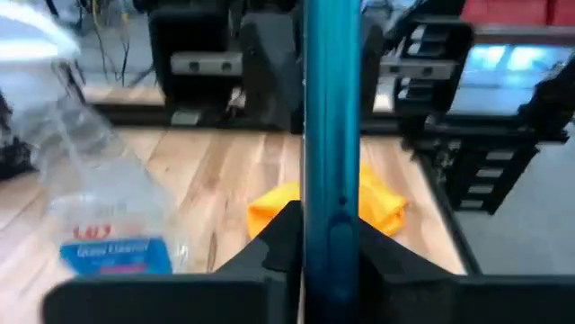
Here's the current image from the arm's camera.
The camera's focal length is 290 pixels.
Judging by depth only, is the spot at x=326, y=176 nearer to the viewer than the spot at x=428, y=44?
Yes
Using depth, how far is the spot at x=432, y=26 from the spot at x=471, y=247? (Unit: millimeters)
Roughly 295 mm
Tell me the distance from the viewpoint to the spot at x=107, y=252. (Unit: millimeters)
Roughly 259 mm
